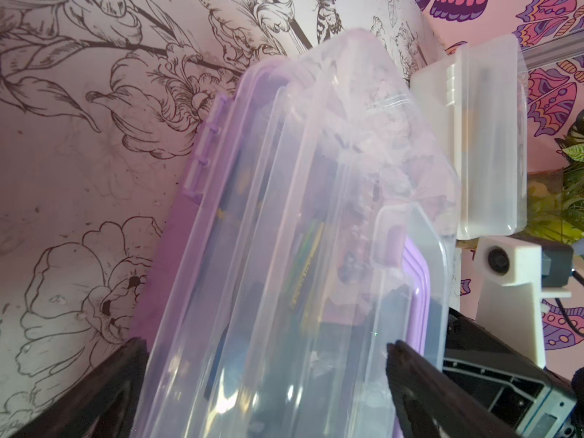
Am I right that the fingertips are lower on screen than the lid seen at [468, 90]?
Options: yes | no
yes
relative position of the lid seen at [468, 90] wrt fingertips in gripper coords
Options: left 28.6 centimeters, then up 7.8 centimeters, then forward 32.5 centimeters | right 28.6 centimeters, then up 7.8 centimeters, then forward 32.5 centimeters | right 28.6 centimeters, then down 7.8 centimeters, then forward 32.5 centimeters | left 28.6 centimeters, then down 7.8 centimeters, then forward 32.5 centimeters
right 28.6 centimeters, then up 7.8 centimeters, then forward 32.5 centimeters
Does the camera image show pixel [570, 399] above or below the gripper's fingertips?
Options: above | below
below
